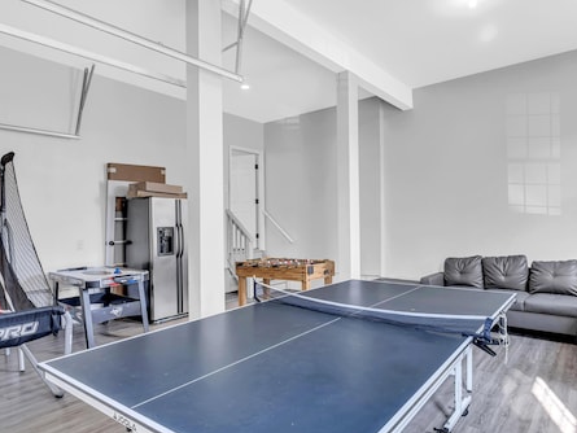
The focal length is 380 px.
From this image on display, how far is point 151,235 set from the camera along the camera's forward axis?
4875 millimetres

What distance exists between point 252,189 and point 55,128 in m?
3.39

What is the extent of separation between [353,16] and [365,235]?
3380mm

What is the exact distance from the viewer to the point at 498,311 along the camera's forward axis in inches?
82.5

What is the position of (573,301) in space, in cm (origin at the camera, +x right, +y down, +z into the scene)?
(294, 87, 370)

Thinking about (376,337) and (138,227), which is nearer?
(376,337)

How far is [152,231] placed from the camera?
488 centimetres

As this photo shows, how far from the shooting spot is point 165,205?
16.5ft

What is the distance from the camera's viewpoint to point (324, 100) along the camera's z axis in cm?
623

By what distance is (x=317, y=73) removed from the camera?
5002 millimetres

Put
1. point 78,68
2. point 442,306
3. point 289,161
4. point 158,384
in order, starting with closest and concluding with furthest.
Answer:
point 158,384 < point 442,306 < point 78,68 < point 289,161

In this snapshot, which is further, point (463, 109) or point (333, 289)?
point (463, 109)

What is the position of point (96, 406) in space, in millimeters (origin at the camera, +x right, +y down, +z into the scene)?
(-614, 614, 1248)

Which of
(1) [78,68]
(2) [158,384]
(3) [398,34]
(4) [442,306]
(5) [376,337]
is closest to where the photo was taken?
(2) [158,384]

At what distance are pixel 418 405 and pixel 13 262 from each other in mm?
3807

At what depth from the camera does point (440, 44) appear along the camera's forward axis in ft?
13.8

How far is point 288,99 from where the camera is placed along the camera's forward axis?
611cm

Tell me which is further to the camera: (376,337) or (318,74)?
(318,74)

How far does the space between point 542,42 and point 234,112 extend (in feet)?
15.2

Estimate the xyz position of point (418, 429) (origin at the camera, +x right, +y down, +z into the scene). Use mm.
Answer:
(792, 1296, 2222)

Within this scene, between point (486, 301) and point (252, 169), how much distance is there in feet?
18.1

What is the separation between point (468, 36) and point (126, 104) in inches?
172

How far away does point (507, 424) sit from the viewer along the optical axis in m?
2.22
